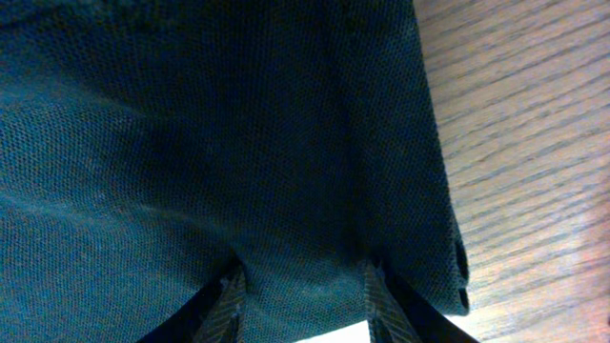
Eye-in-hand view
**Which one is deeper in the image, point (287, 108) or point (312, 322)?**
point (312, 322)

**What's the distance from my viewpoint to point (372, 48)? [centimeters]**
6.9

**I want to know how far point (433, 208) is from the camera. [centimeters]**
8.3

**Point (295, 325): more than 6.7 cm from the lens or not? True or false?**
true

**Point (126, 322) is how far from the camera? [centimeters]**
10.2

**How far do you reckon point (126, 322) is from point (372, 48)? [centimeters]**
11.3

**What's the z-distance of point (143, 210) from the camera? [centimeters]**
8.5

